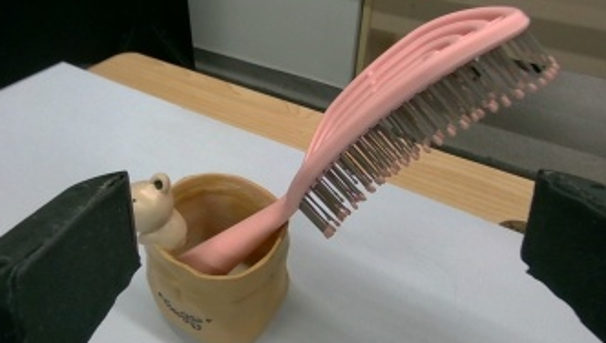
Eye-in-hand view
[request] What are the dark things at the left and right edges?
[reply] Gripper fingers
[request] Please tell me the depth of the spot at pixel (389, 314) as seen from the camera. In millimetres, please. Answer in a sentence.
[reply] The z-distance from the camera to the spot at pixel (389, 314) is 256 mm.
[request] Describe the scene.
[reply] A pink hairbrush leans with its handle inside a tan cup that has a small animal figure on its rim. The cup stands on a pale surface with a wooden edge behind it. Black gripper fingers show at the left and right sides of the picture.
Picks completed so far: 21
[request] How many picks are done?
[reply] So far, 21 picks have been completed.
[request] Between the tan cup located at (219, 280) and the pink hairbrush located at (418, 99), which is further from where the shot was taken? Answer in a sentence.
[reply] Given the pink hairbrush located at (418, 99) and the tan cup located at (219, 280), the farther one from the lens is the tan cup.
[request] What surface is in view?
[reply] A pale, flat tabletop
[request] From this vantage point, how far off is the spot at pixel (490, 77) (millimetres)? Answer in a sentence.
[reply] The photo places the spot at pixel (490, 77) at a depth of 136 mm.
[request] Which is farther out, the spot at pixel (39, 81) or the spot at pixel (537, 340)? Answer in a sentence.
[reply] For the spot at pixel (39, 81) versus the spot at pixel (537, 340), the deeper object is the spot at pixel (39, 81).
